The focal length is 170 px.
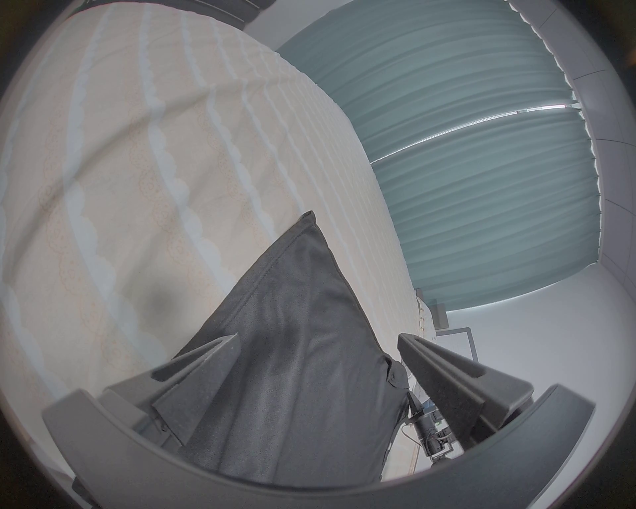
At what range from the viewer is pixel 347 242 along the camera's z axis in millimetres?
352

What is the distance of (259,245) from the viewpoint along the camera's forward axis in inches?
6.67

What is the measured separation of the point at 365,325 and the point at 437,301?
1780mm

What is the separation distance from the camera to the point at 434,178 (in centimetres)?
116.0

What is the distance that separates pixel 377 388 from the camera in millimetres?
307

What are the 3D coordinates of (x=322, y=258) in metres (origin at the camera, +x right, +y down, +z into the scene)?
(0.006, 0.007, 0.243)

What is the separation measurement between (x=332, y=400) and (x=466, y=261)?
1765 millimetres

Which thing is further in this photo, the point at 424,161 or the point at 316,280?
the point at 424,161

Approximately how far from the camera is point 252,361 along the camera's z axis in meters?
0.123

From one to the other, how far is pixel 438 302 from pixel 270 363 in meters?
2.031

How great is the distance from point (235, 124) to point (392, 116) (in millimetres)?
1498

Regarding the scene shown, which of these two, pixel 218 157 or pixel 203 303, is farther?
pixel 218 157

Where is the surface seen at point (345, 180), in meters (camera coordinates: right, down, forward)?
(0.080, -0.208, 0.459)

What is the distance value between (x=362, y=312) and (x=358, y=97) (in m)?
1.662

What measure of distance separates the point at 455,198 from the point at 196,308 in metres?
1.682

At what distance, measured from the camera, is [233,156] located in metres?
0.161

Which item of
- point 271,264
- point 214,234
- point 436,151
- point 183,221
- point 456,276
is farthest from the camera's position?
point 456,276

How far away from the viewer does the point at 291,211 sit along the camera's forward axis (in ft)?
0.740

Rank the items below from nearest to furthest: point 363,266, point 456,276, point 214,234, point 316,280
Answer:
1. point 214,234
2. point 316,280
3. point 363,266
4. point 456,276

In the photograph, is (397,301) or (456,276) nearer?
(397,301)

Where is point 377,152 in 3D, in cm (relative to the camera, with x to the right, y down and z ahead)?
(49.9, -85.4, 127.2)

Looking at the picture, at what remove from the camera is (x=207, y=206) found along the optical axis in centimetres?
13.0

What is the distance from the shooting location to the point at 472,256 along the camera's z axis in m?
1.247
